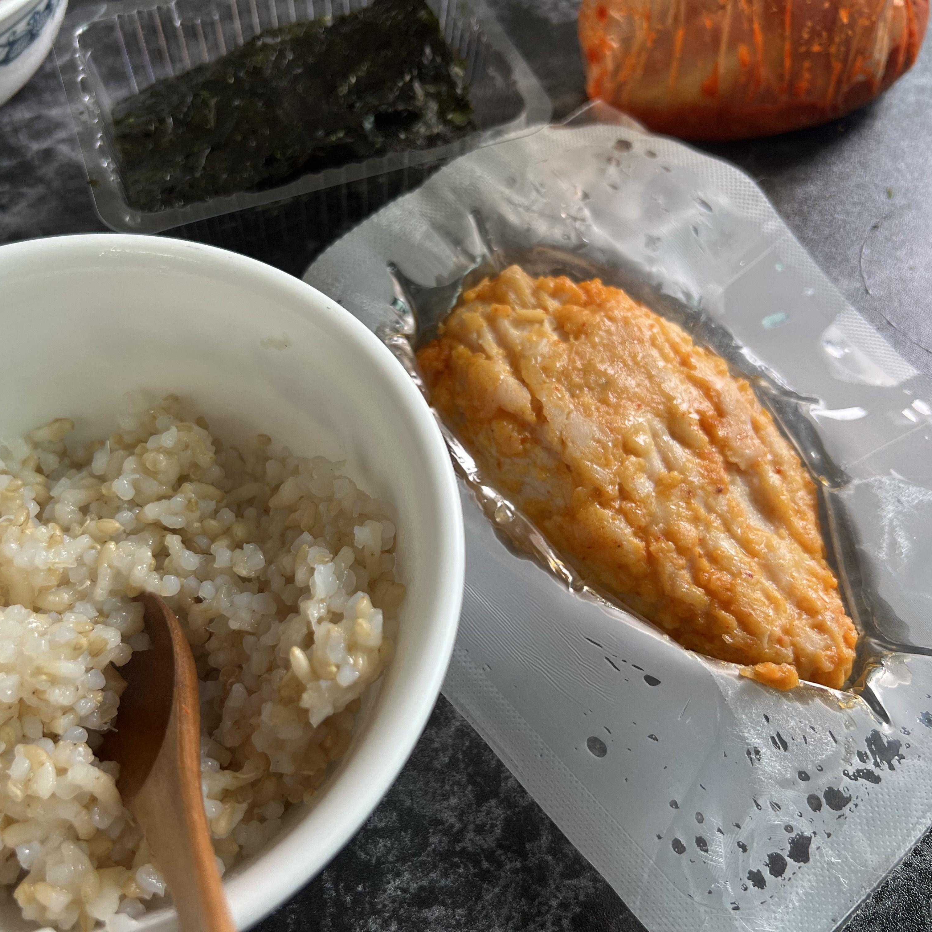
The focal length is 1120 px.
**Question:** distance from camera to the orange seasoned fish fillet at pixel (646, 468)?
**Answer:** around 24.5 cm

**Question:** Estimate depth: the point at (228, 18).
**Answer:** around 30.0 cm

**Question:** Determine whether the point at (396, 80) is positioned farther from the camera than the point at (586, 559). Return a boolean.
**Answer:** true

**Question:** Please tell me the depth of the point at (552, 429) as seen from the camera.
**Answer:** around 24.8 cm

